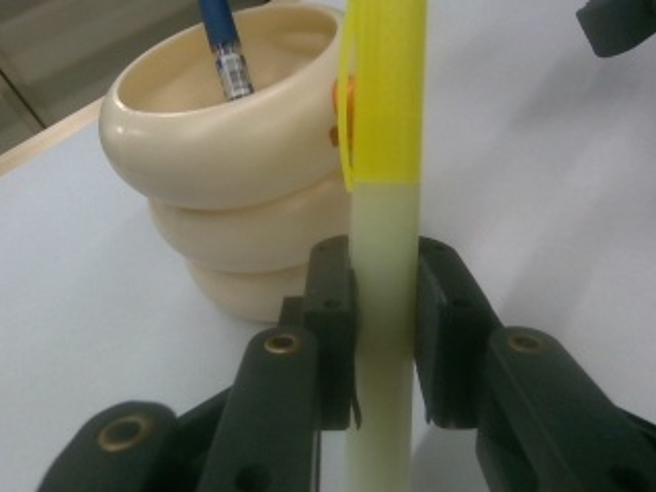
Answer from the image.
Which is the closer of the two, the spot at pixel [68, 97] or the spot at pixel [62, 224]?
The spot at pixel [62, 224].
What's the range from the camera to the spot at pixel [335, 439] (millimetres)?
Around 154 millimetres.
How far is the spot at pixel [363, 54] from where the picture was taken (millimetres)?
Around 79 millimetres.
